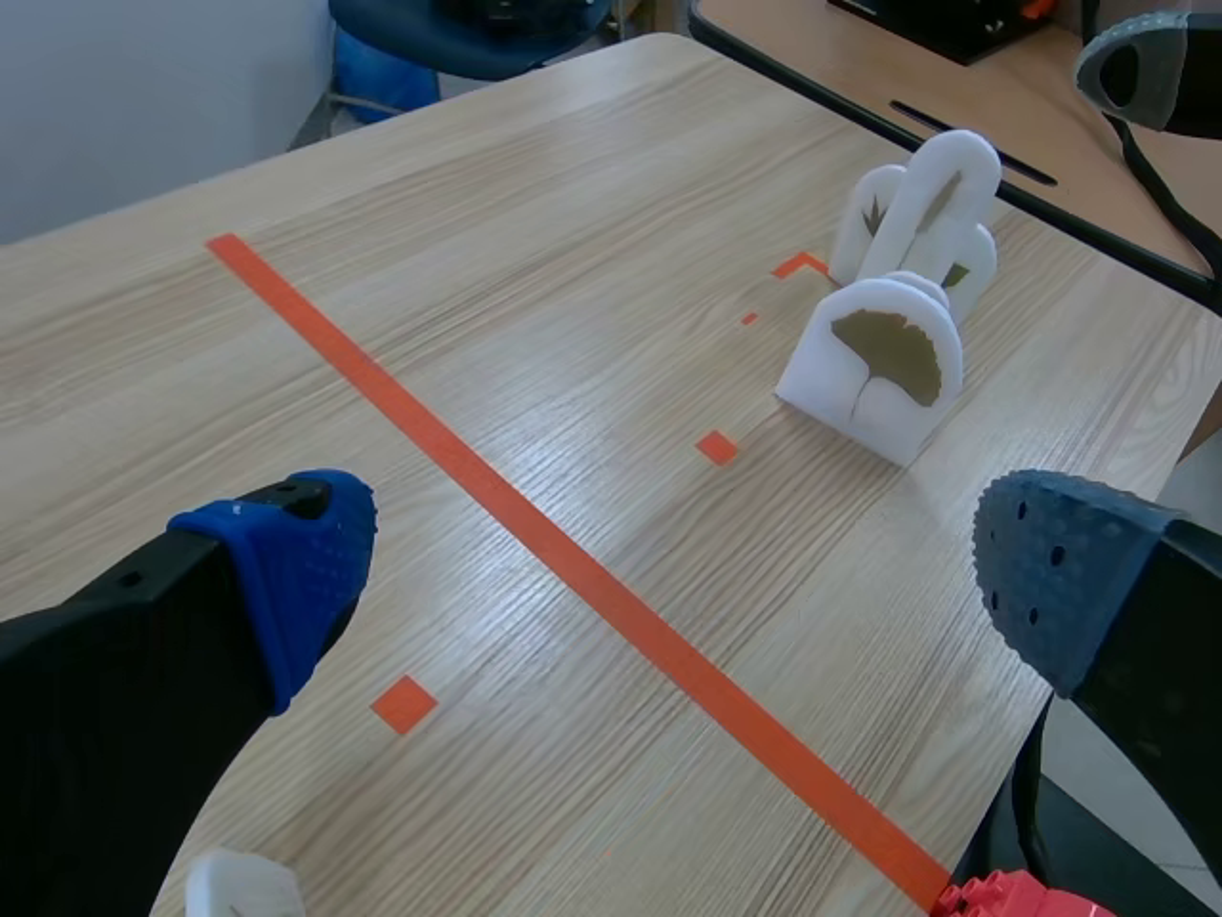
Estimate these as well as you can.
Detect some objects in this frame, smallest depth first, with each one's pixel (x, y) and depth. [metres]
- white plastic object: [951, 182]; 0.407 m
- white plastic object: [823, 379]; 0.436 m
- white plastic object: [871, 201]; 0.489 m

